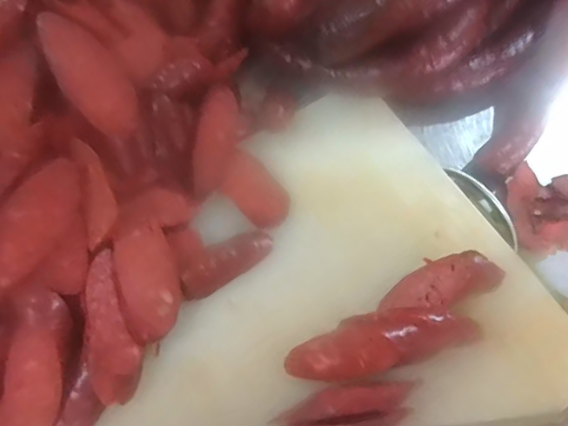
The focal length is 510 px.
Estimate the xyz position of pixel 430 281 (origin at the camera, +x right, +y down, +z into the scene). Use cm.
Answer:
(10.1, 4.7, 34.7)

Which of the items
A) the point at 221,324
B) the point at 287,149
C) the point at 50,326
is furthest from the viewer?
the point at 287,149

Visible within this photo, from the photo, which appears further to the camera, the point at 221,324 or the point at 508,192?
the point at 508,192

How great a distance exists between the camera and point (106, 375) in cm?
32.3

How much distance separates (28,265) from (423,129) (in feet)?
1.067

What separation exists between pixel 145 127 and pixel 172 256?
3.65 inches

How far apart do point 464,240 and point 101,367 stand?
269 mm

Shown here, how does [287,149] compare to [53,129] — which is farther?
[287,149]

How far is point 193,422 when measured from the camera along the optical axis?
33.4cm

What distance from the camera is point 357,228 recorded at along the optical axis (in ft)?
1.276

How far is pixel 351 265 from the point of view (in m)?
0.380

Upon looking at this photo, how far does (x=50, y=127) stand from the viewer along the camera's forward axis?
1.102 ft

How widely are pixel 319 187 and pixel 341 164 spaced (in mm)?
25

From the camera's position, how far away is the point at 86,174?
0.342m

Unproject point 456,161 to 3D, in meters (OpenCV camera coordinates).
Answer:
(0.149, -0.045, 0.435)

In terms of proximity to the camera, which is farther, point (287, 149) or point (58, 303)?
point (287, 149)

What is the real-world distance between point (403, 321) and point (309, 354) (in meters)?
0.066

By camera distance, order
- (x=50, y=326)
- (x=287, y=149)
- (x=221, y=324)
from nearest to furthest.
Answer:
(x=50, y=326), (x=221, y=324), (x=287, y=149)

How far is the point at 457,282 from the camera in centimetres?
33.9

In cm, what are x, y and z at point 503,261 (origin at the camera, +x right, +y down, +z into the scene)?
(16.2, 3.6, 37.2)

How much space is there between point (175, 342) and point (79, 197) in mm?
118

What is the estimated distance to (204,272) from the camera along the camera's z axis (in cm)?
36.6

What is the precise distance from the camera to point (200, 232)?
0.377 metres
